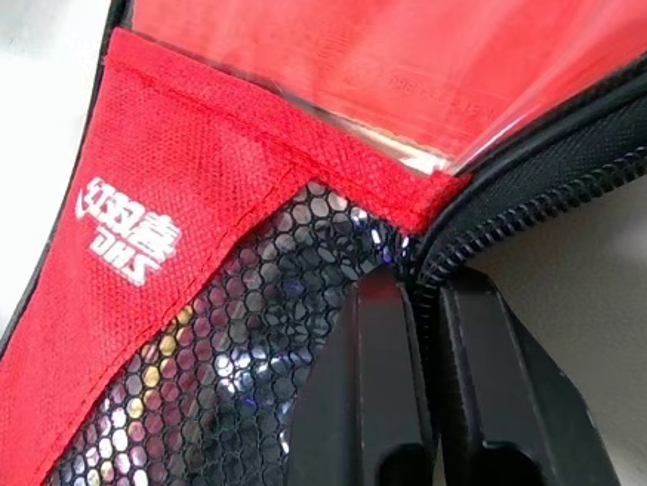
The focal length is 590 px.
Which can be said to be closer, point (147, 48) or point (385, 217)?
point (385, 217)

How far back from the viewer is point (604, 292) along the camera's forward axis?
0.315 ft

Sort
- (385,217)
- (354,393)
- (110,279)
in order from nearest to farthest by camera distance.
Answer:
(354,393)
(385,217)
(110,279)

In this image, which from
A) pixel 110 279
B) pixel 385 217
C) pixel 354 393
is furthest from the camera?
pixel 110 279

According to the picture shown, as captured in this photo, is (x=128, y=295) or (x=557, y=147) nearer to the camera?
(x=557, y=147)

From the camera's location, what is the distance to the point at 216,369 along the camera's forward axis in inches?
4.31

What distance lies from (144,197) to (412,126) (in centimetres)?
5.9

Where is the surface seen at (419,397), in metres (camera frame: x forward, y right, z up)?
(0.066, 0.011, -0.017)

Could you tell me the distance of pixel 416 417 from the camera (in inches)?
2.48

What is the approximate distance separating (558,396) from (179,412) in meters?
0.07

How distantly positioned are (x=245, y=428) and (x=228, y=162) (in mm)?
49

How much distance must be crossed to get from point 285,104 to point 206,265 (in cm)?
3.4

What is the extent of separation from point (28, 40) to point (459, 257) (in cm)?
22.1

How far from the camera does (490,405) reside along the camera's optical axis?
0.06 metres

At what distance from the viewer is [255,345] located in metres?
0.11

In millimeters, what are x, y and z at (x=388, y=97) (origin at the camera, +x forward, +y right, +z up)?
(102, 11, 26)

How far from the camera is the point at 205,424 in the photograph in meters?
0.11

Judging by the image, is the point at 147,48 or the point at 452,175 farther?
the point at 147,48

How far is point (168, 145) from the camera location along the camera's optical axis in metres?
0.12

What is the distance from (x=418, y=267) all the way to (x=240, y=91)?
5.5 cm

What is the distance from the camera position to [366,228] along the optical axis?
0.10m

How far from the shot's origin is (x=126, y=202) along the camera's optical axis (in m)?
0.13

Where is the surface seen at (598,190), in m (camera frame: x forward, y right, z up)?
(0.075, 0.036, 0.007)
